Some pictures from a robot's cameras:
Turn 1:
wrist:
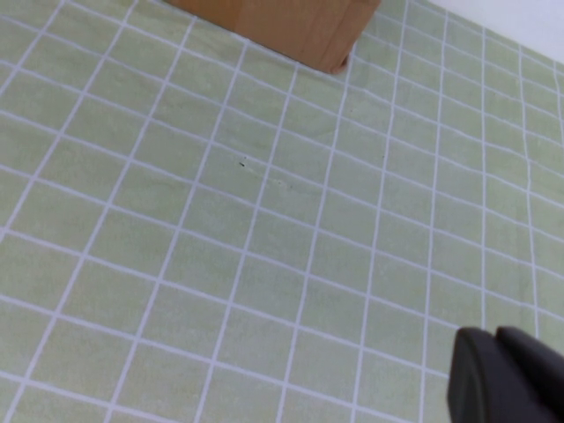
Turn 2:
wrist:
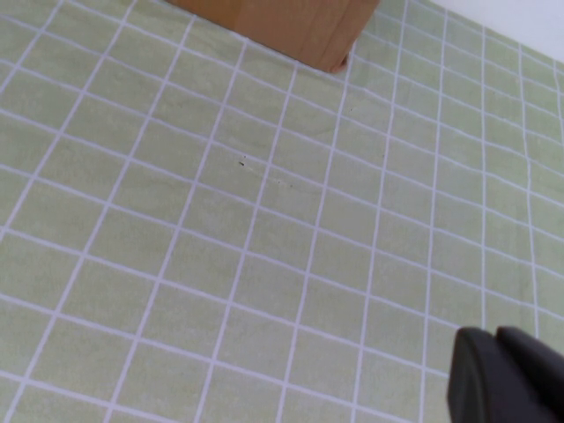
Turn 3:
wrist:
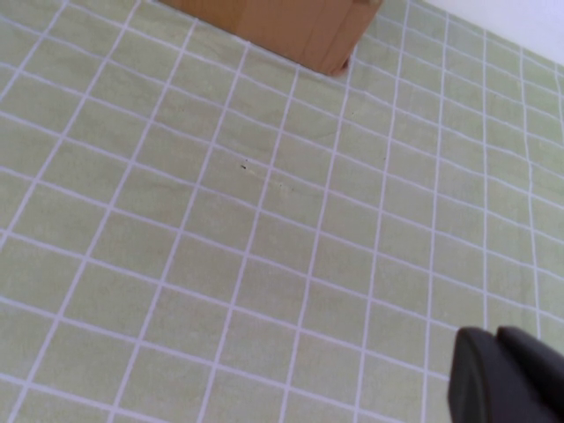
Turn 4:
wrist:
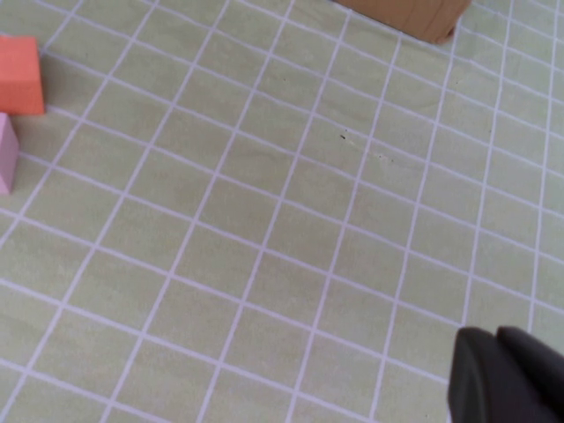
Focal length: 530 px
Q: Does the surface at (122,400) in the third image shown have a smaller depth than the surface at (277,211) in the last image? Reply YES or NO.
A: YES.
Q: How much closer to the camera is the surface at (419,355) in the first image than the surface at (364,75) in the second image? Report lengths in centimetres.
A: 12.4 centimeters.
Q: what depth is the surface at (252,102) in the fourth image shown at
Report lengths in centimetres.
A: 41.4 centimeters.
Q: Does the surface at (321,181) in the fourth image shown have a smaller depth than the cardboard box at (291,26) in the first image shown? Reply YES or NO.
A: YES.
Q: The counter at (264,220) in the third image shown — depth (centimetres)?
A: 40.6 centimeters.
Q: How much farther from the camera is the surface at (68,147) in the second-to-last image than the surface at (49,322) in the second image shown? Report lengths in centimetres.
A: 5.8 centimeters.
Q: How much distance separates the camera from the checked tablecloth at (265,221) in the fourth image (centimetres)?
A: 37.5 centimeters.
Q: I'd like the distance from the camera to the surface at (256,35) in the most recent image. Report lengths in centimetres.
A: 44.3 centimeters.
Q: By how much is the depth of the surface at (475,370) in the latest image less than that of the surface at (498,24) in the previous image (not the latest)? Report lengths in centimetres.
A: 52.4 centimeters.
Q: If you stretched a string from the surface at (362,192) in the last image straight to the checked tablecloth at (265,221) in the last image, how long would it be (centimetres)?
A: 8.1 centimeters.
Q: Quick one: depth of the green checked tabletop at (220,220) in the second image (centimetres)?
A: 39.2 centimeters.
